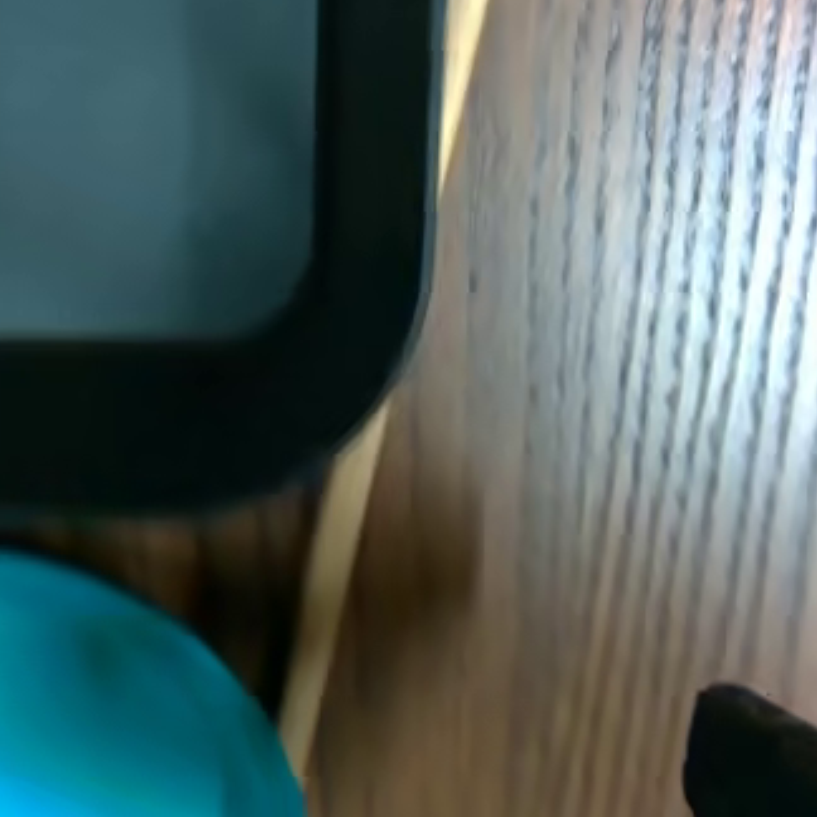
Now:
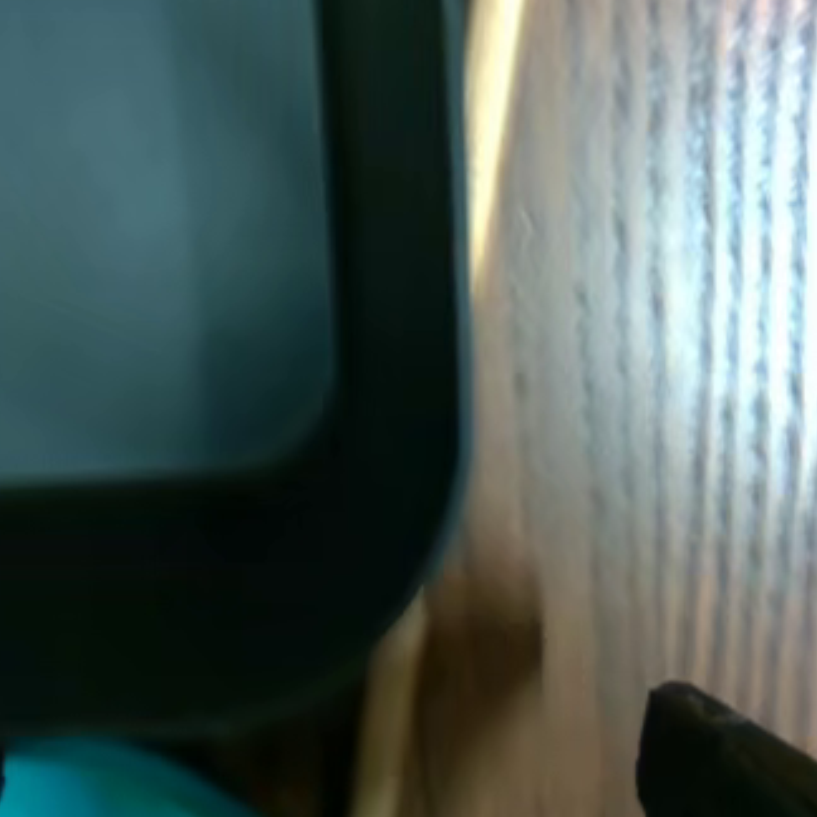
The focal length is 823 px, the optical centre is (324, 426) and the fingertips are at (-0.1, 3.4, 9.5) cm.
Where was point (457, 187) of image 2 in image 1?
[433, 82]
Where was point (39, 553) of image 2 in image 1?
[25, 395]
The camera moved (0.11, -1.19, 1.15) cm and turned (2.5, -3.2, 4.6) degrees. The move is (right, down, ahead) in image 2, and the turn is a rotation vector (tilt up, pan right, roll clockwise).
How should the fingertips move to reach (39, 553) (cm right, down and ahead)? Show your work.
Same point in image 1: (25, 395)
Lens distortion: small
With the camera's turn undone = (25, 395) rotated by (-2.5, 3.2, -4.6) degrees = (76, 453)
Shift in y = 453 − 553 = -100 px
Pixels from centre = 453 − 426 = 27 px
Depth = (focal length × move down − pixels from centre × move ahead) ÷ shift = (823 × (-1.19) − 27 × 1.15) ÷ (-100) = (-979.37 − 31.05) ÷ (-100) = -1010.42 ÷ (-100) = 10.1 cm
Right of the camera = (x − centre x) × depth ÷ focal length = (39 − 324) × 10.1 ÷ 823 = -3.5 cm
Down from the camera = (y − centre y) × depth ÷ focal length = (553 − 426) × 10.1 ÷ 823 = 1.6 cm
From the fingertips = (right, down, depth) − fingertips = (-3.5, 1.6, 10.1) − (-0.1, 3.4, 9.5) = (-3.4, -1.8, 0.6) cm
Is that point where the fingertips would close? maybe
